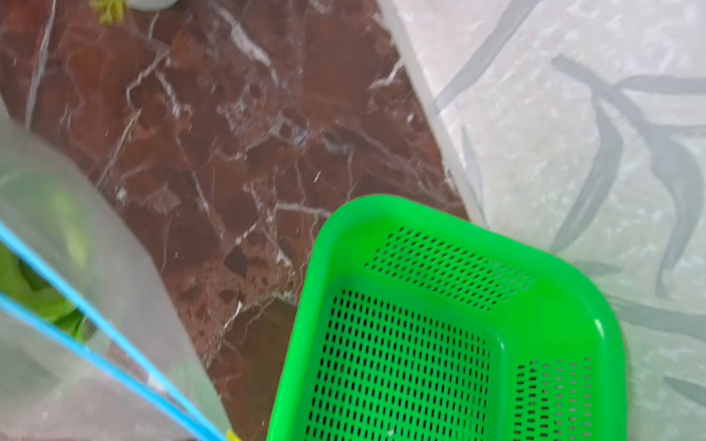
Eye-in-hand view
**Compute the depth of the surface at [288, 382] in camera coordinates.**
29.3 cm

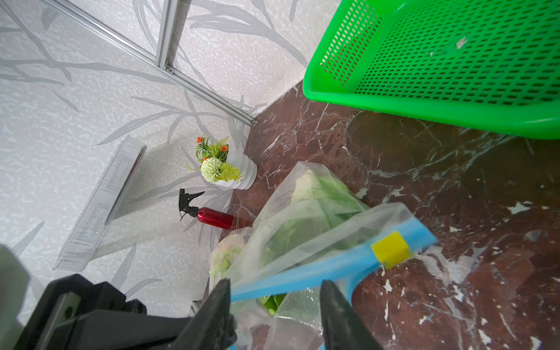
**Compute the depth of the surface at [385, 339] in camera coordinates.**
22.4 cm

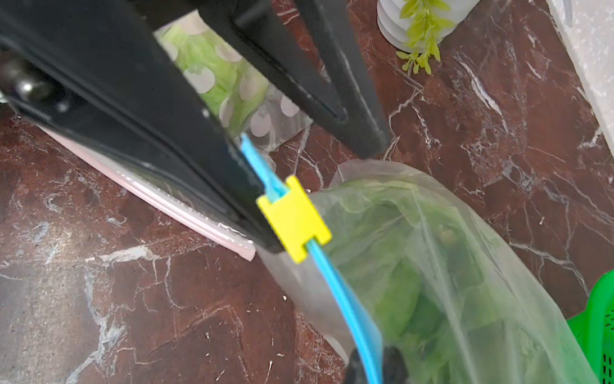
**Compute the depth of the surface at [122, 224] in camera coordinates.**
36.7 cm

